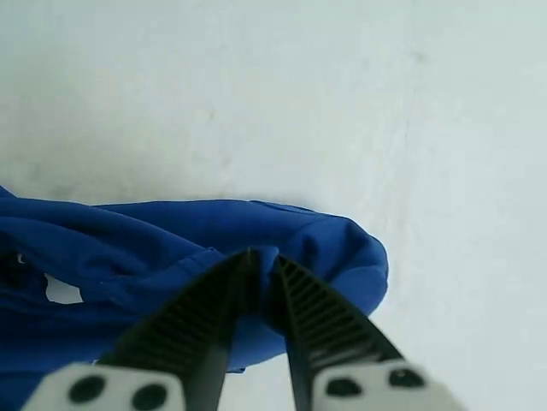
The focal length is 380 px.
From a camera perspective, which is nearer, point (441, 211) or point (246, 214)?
point (246, 214)

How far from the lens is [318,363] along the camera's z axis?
0.274 ft

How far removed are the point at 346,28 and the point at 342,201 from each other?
116mm

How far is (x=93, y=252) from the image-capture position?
0.17 m

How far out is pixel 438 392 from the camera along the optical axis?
0.07m

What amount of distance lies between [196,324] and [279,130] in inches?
6.43

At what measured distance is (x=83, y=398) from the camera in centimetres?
7.1

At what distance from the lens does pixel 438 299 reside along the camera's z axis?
0.24 m

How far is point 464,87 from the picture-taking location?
262 mm

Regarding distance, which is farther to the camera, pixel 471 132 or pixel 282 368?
pixel 471 132

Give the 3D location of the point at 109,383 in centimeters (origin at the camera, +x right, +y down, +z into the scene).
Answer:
(-3.3, 3.4, 7.4)

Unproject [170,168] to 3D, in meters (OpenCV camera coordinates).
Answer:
(-0.066, -0.022, 0.226)

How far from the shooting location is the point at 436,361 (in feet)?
0.76

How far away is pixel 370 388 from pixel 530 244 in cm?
22.9

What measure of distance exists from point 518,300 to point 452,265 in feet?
0.16

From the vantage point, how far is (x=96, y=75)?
0.23 metres
